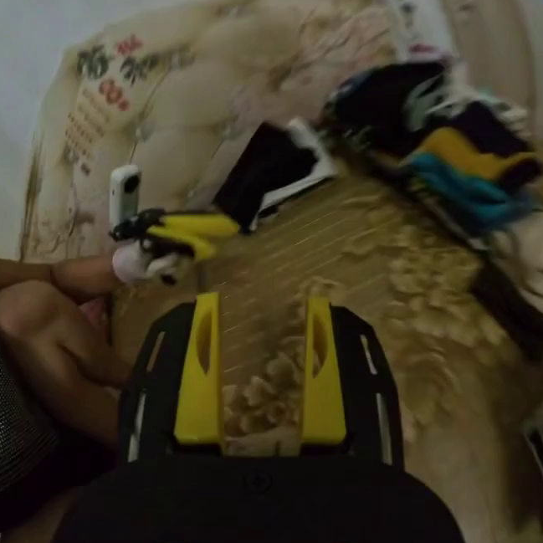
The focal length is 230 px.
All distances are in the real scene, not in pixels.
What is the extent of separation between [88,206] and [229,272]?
3.400ft

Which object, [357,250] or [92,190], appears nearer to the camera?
[357,250]

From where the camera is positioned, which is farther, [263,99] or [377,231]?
[263,99]

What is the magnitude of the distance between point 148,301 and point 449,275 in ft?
4.07

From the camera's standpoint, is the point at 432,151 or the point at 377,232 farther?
the point at 377,232

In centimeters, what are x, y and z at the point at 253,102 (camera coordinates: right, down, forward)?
(-8.0, -84.7, 102.6)

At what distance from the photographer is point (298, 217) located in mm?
953

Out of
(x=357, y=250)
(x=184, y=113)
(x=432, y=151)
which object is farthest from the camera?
(x=184, y=113)

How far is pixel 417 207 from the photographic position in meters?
0.72

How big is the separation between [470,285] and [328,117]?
1090 mm

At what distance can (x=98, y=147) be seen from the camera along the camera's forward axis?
37.47 inches

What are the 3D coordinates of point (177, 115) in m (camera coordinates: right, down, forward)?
(-0.442, -0.782, 0.984)

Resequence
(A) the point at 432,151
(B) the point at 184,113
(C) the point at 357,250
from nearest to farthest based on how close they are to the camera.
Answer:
(A) the point at 432,151
(C) the point at 357,250
(B) the point at 184,113

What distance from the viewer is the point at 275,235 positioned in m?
0.94

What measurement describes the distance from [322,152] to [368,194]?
0.33 metres

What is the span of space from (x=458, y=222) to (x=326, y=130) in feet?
3.09

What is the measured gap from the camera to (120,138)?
0.96 metres

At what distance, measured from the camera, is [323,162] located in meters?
0.98

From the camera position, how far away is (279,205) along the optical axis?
39.91 inches

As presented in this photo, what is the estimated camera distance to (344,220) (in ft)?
2.71

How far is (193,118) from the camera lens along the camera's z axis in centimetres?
101.6

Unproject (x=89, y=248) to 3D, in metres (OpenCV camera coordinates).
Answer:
(-1.226, -0.198, 1.322)

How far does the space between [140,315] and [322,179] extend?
1.07 m
